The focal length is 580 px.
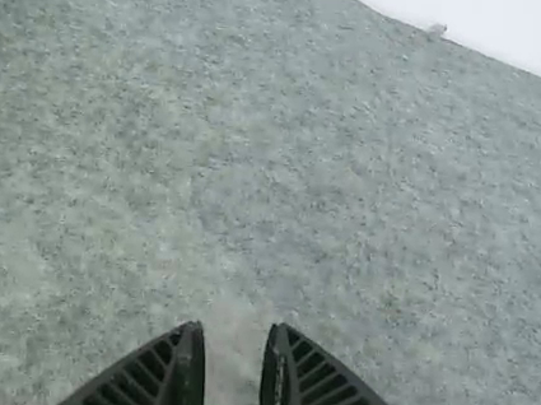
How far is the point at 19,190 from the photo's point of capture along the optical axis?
245mm

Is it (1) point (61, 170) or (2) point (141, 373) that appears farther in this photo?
(1) point (61, 170)

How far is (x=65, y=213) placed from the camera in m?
0.245

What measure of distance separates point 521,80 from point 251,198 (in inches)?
9.53

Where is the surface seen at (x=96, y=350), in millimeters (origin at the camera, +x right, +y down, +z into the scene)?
(-67, 57, 215)

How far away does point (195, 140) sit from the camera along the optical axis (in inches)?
11.49

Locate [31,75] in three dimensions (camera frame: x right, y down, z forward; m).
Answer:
(-0.119, -0.063, 0.285)

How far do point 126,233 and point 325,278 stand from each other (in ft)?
0.303

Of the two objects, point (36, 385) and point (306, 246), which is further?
point (306, 246)

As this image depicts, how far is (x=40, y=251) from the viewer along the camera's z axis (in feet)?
0.761

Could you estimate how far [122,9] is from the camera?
33.4cm

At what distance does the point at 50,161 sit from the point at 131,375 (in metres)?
0.174

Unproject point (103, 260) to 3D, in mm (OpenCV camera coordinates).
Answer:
(-70, 24, 238)

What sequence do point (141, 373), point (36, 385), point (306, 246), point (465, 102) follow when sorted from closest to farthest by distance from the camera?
1. point (141, 373)
2. point (36, 385)
3. point (306, 246)
4. point (465, 102)

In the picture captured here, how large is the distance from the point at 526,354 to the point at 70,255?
213 mm

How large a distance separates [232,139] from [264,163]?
0.069ft

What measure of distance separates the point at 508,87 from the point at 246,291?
0.259m

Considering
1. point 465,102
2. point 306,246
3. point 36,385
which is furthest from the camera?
point 465,102

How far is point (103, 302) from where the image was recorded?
0.227m

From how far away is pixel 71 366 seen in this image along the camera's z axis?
209mm

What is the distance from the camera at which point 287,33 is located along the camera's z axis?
36.7 cm

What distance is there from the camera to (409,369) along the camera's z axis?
25.2 centimetres

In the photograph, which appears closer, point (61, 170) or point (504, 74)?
point (61, 170)
